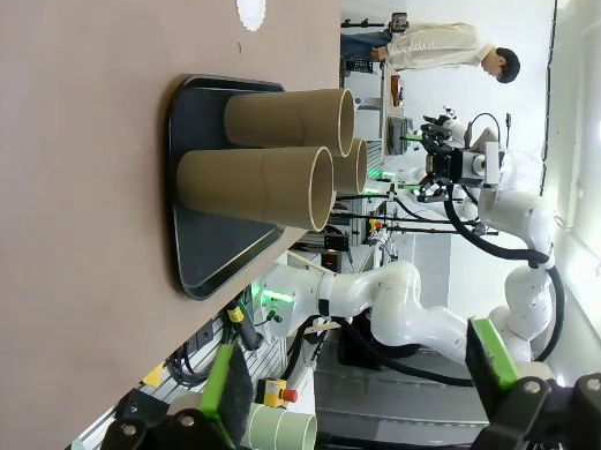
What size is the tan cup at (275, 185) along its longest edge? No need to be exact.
17 cm.
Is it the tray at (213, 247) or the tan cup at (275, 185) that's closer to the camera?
The tan cup.
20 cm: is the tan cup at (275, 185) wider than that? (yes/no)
No.
